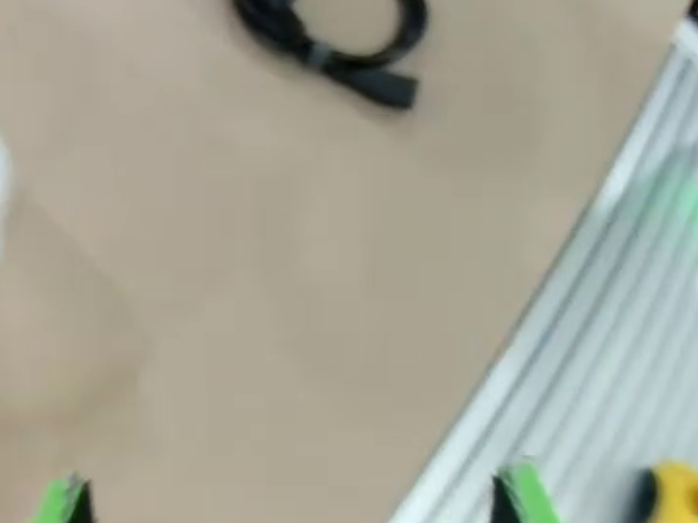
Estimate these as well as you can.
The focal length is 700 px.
Which one is deeper in the image, pixel (x=41, y=74) or pixel (x=636, y=293)?
Answer: Pixel (x=636, y=293)
Which one is deeper in the image, pixel (x=53, y=194) or pixel (x=398, y=208)?
Answer: Pixel (x=398, y=208)
Which one is deeper in the image, pixel (x=576, y=152) or pixel (x=435, y=365)?
Answer: Pixel (x=576, y=152)
